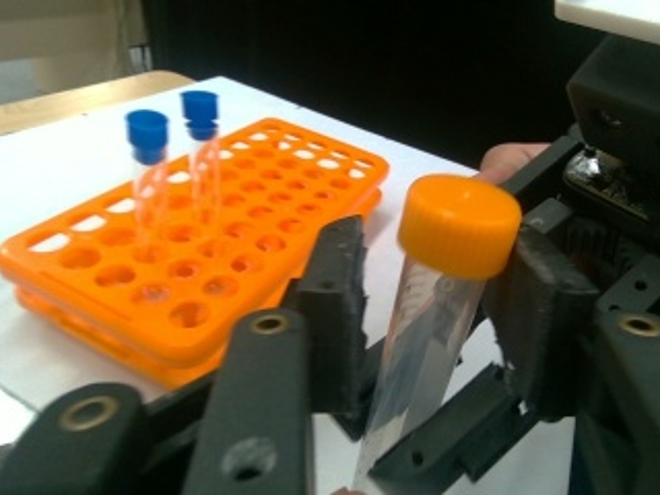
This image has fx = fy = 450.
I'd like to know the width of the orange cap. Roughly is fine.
about 0.02 m
